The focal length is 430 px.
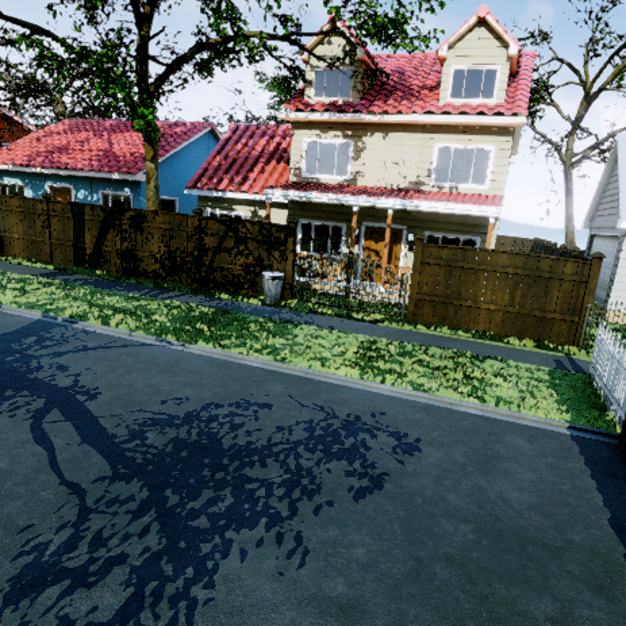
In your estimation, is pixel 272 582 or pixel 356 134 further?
pixel 356 134

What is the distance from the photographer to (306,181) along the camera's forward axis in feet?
55.5

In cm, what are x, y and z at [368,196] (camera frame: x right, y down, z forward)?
(185, -378, 1407)

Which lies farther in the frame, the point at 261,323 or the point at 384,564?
the point at 261,323

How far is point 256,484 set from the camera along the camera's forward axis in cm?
492

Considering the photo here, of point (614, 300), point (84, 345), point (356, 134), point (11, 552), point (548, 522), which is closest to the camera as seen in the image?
point (11, 552)

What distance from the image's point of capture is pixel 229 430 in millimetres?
6100

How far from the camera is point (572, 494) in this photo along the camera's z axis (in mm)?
4983

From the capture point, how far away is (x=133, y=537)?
4102mm

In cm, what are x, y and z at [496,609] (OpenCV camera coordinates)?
(153, 245, 342)

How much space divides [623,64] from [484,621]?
102 feet

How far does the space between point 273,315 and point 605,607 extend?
983 cm

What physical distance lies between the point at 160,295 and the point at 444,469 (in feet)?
35.6

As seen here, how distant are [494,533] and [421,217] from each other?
12.7 meters

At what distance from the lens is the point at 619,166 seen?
14260 mm

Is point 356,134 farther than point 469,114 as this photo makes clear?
Yes

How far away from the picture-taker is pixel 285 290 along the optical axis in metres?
13.7

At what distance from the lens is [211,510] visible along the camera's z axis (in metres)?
4.49

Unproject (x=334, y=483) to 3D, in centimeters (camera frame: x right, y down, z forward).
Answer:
(27, 199, 501)

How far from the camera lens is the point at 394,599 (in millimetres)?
3492

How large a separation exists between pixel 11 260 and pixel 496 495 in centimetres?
1900

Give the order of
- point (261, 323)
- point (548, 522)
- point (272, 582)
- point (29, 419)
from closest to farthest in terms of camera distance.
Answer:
point (272, 582)
point (548, 522)
point (29, 419)
point (261, 323)

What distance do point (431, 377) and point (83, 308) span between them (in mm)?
8961
